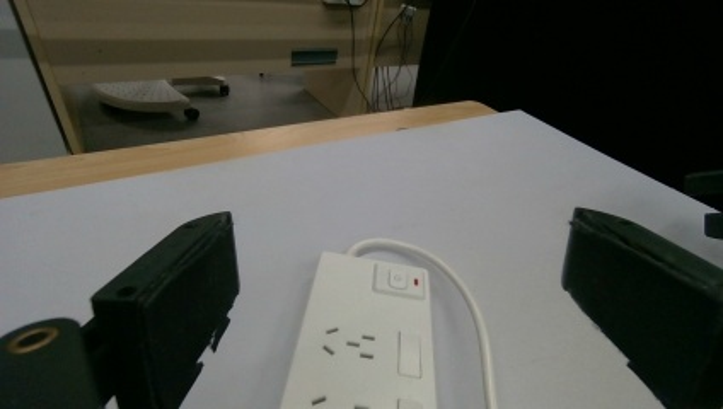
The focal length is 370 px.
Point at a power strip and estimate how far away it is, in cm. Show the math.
Position in the image: (362, 365)
Endpoints: (300, 330), (430, 330)
Span in pixels = 430 - 300 = 130 px
True span ~ 8.4 cm
Distance = focal length * true span / span in pixels = 370 * 8.4 / 130 = 23.9 cm
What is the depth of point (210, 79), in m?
1.99
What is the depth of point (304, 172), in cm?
41.4
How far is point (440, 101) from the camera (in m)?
1.54
